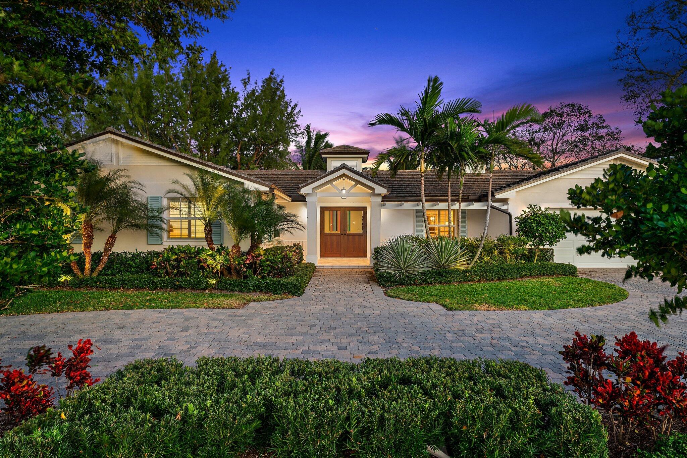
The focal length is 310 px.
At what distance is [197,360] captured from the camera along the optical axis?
11.7 ft

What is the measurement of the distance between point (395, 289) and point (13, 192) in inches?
337

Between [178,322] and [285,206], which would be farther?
[285,206]

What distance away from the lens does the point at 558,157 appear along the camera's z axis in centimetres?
2934

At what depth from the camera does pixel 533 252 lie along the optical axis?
12266 millimetres

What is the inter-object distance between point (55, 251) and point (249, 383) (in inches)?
83.4

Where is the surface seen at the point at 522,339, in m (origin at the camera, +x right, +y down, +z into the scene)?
(3.15, 1.94, 5.49)

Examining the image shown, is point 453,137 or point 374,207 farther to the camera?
point 374,207

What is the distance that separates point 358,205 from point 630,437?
538 inches

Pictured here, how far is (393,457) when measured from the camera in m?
2.20

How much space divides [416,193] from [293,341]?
1158 centimetres

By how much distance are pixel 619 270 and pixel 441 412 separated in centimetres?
1558

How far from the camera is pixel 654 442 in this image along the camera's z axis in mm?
2514

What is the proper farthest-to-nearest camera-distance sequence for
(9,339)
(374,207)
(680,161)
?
(374,207) → (9,339) → (680,161)

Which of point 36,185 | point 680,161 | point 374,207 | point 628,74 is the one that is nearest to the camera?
point 680,161

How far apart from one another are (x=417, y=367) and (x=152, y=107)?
30.9m

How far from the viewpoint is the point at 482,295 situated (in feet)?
28.0

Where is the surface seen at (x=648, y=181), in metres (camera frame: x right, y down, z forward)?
(2.03, -0.32, 2.08)

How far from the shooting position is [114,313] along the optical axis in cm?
712

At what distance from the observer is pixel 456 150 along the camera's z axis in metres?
10.1

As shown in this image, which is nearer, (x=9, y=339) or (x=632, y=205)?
(x=632, y=205)

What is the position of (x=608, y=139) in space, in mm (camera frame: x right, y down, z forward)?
(23095, -7815, 27203)

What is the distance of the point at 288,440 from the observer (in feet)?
7.30
